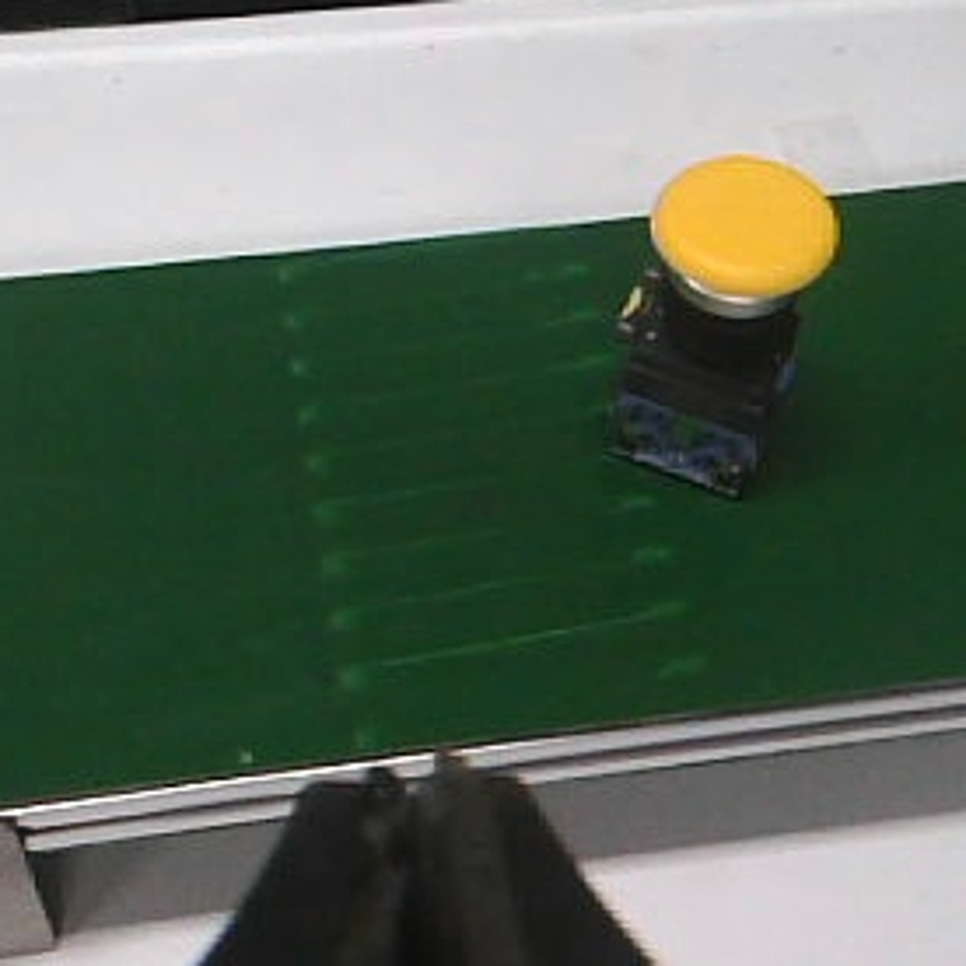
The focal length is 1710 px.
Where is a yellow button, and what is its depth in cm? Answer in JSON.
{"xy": [743, 225], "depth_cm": 35.5}
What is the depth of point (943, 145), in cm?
57.4
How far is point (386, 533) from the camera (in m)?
0.395
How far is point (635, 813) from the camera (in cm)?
43.4
